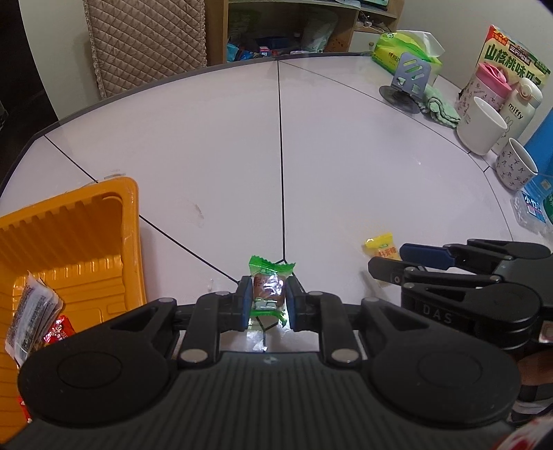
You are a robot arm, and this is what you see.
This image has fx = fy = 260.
[request] How far away from the viewer does the point at x=208, y=30 sit? No need to be exact.
[reply] Seen from the camera, the point at x=208, y=30 lies at a depth of 74 centimetres.
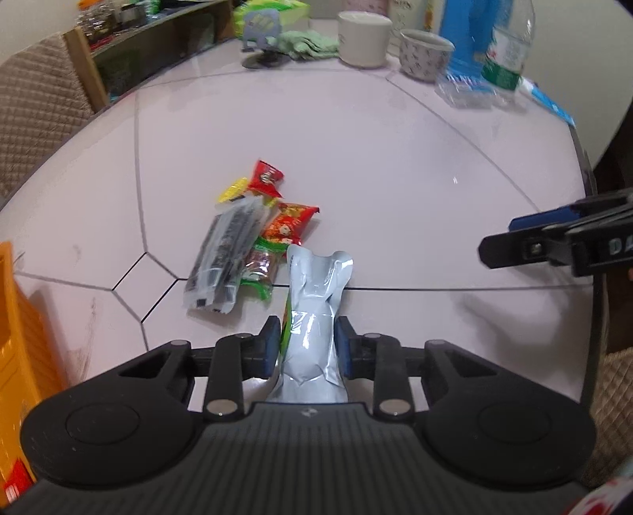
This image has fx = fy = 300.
[request] How far away from the viewer does the point at x=413, y=273 sit? No need to be exact.
[reply] Seen from the camera, the point at x=413, y=273 lies at a depth of 21 centimetres.
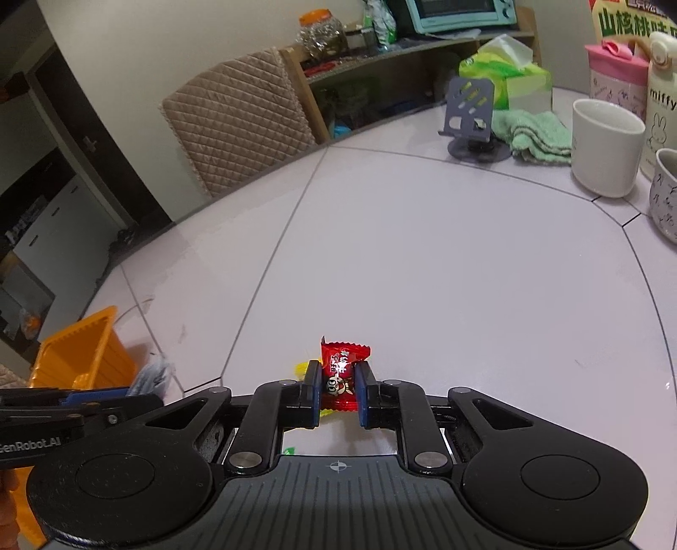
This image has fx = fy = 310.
[request] How far away from the viewer does the point at x=433, y=320 sit? No need to be exact.
[reply] Seen from the camera, the point at x=433, y=320 lies at a depth of 22 centimetres.
